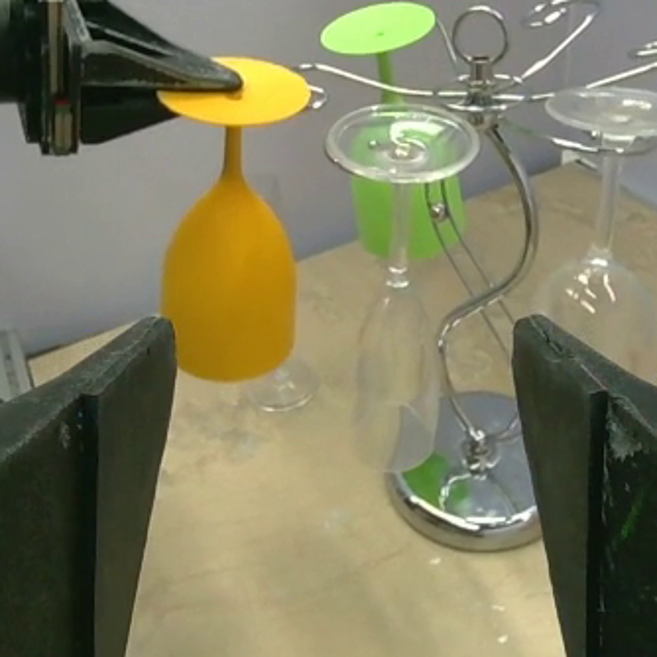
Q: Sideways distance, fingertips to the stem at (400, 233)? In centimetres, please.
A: Right 2.6 centimetres
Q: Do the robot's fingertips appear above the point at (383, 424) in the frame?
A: Yes
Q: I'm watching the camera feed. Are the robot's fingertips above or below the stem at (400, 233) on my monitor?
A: Below
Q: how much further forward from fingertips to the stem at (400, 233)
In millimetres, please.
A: About 164 millimetres
